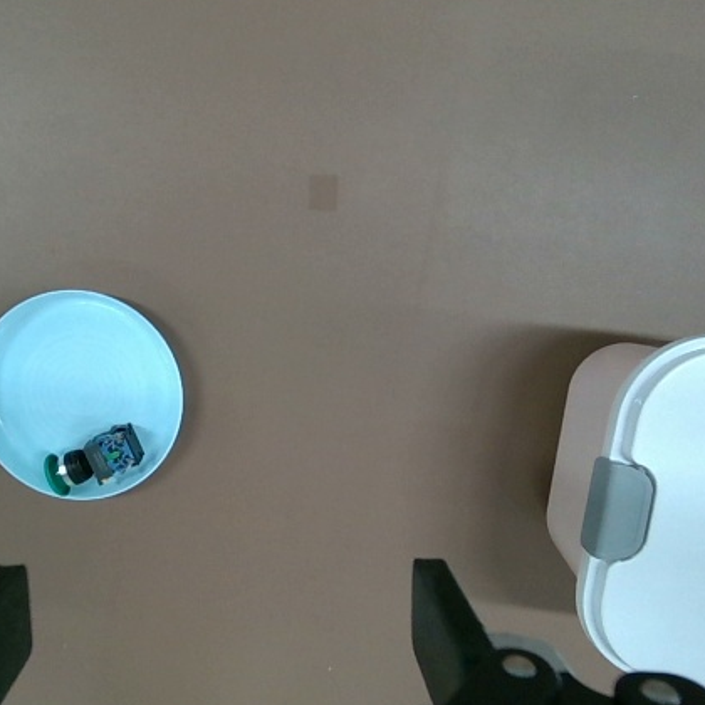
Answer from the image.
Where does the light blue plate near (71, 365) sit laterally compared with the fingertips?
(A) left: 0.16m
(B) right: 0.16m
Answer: A
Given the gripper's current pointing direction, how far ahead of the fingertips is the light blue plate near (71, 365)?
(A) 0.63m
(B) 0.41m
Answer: B
